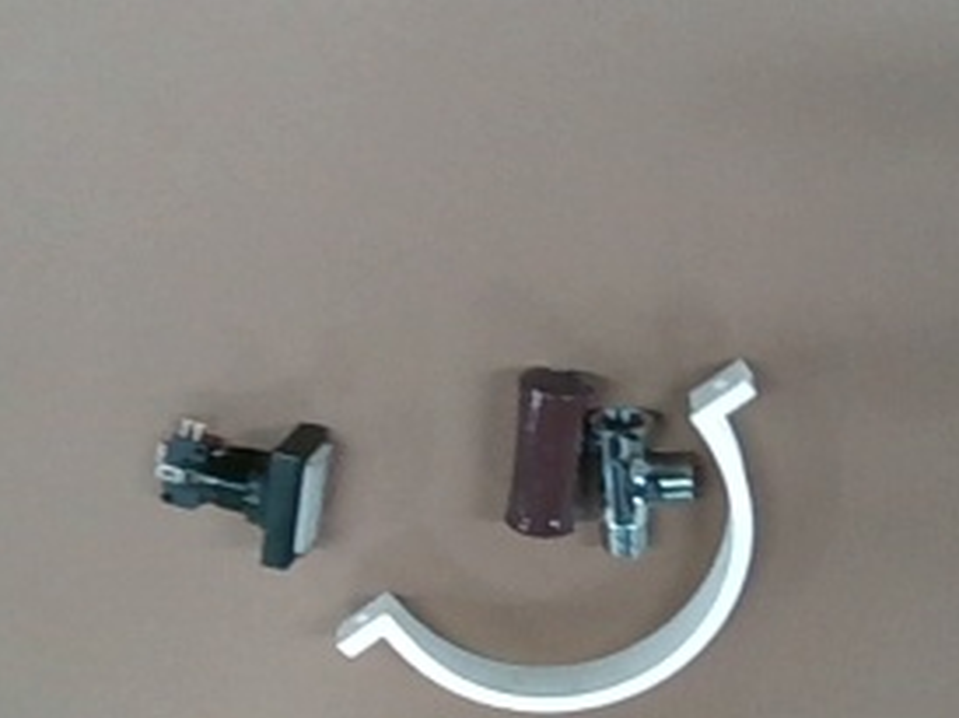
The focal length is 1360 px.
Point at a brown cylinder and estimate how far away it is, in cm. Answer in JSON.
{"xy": [558, 401], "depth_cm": 50.9}
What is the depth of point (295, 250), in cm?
51.3
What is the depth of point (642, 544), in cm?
53.9
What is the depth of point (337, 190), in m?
0.51
